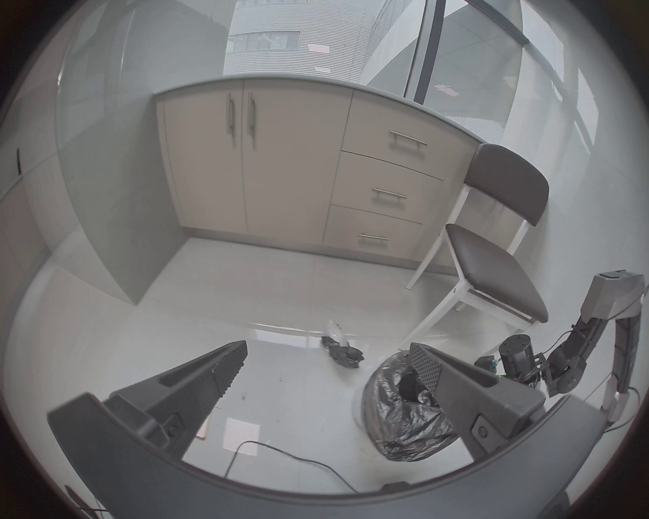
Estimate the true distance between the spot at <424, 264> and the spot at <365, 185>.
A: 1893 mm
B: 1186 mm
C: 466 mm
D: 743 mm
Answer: C: 466 mm
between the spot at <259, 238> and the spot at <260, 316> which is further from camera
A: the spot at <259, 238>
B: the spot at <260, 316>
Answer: A: the spot at <259, 238>
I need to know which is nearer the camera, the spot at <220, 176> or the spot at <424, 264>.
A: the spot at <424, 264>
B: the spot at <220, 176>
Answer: B: the spot at <220, 176>
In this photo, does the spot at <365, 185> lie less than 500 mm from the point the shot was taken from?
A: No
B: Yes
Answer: A: No
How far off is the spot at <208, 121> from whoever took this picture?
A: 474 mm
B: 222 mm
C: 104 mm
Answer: A: 474 mm
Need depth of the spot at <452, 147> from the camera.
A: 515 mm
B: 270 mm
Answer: A: 515 mm
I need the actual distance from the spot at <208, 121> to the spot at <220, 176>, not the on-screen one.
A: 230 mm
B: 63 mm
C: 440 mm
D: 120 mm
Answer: A: 230 mm
